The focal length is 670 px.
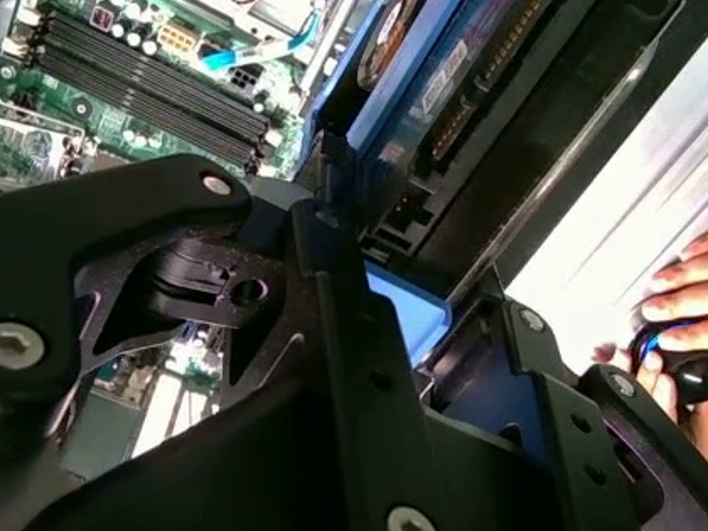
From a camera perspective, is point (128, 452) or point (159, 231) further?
point (128, 452)

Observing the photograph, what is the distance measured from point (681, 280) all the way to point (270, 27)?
315 mm

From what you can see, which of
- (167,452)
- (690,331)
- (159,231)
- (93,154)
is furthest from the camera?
(690,331)

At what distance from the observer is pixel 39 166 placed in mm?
406

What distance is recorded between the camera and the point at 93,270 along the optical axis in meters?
0.081

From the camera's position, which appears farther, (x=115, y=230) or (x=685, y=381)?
(x=685, y=381)

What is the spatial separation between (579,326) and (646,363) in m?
0.053

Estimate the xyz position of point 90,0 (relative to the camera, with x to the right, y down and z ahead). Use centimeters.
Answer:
(-14.3, -14.3, 35.4)

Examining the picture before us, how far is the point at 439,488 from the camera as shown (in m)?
0.072

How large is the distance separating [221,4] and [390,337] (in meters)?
0.320

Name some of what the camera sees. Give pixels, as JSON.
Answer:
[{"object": "disk", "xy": [393, 24]}]

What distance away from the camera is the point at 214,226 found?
10.1 centimetres

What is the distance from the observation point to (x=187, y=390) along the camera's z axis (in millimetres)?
494

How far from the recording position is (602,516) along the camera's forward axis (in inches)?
3.16

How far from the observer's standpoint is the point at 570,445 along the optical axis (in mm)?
90

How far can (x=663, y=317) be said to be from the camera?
0.457 metres

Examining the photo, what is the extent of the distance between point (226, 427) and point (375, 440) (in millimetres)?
17

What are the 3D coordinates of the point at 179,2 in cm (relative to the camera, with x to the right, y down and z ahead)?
(-9.6, -14.5, 36.1)
